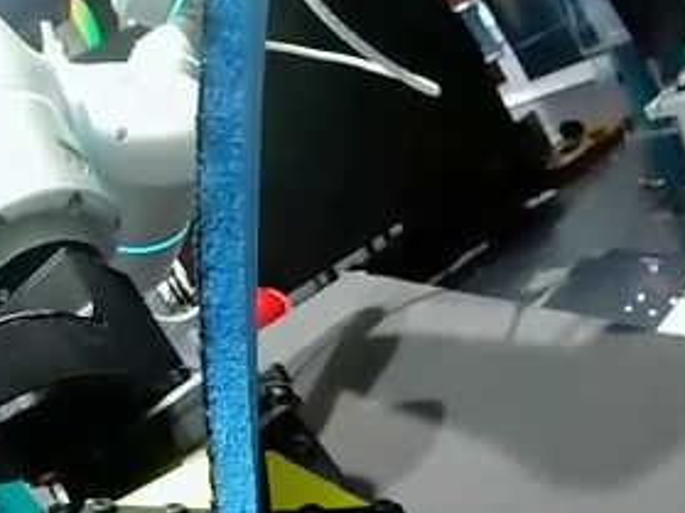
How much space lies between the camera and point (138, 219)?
0.31 meters

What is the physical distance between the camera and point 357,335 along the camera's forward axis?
0.67 meters

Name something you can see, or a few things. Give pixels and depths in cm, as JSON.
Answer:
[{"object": "insole", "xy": [236, 170], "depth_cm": 6.8}]

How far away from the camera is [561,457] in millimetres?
285

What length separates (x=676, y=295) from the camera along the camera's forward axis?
1.54 meters

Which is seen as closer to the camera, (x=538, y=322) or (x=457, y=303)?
(x=538, y=322)

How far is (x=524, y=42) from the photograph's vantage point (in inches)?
190.77

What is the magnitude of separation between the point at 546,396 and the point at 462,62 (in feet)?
9.09

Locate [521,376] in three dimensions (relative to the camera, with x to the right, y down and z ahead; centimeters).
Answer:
(14.4, 9.3, 38.8)

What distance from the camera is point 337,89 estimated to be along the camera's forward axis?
8.089 feet

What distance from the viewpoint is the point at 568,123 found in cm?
380.9

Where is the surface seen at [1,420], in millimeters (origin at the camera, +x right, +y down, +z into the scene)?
(-84, 42, 106)

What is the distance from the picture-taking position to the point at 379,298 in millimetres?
746

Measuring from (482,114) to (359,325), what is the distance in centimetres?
249.7

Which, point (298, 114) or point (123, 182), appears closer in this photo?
point (123, 182)

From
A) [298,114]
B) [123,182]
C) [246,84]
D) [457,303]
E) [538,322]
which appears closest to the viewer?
[246,84]

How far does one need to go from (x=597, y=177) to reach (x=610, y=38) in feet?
3.57

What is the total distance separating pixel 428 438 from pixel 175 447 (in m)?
0.26
